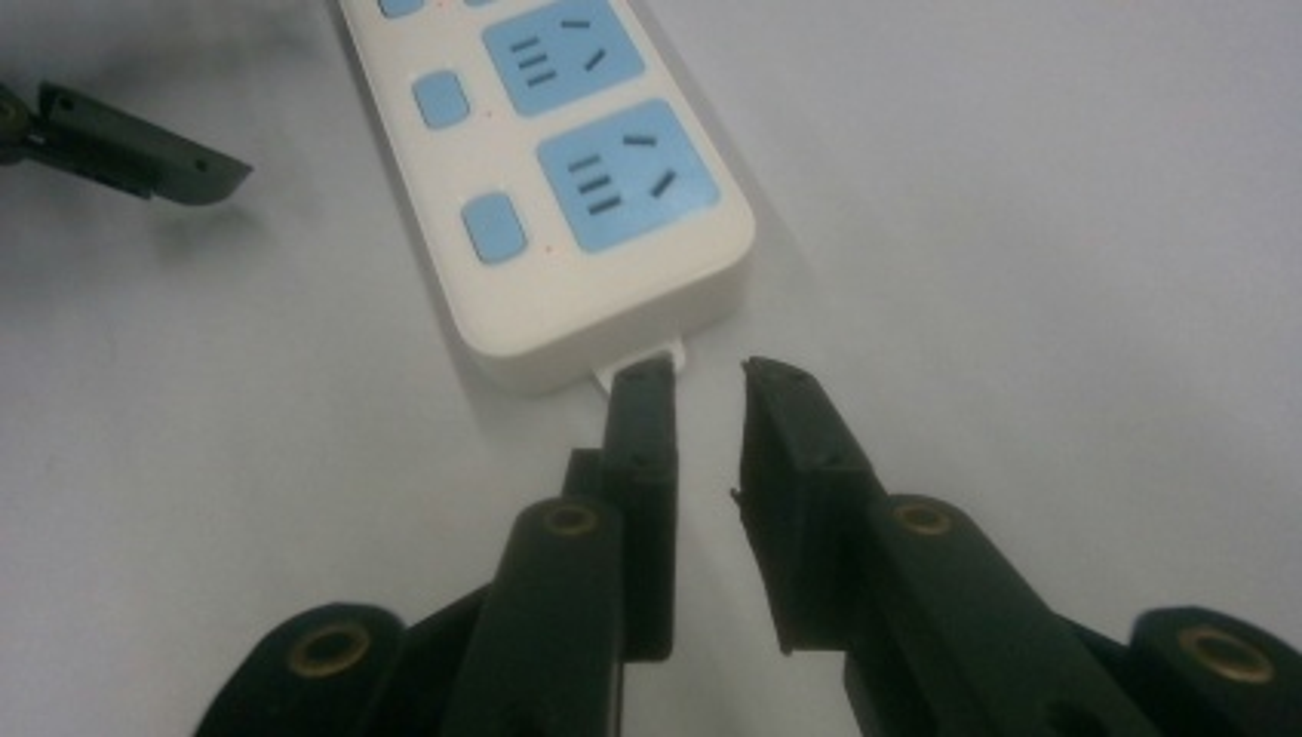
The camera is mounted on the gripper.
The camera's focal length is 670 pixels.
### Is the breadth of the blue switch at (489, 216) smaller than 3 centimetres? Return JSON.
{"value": true}

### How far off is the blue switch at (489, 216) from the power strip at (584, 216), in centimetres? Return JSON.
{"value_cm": 2.2}

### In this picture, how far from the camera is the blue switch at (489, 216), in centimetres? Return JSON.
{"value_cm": 15.4}

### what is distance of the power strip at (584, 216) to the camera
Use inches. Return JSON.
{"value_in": 6.0}

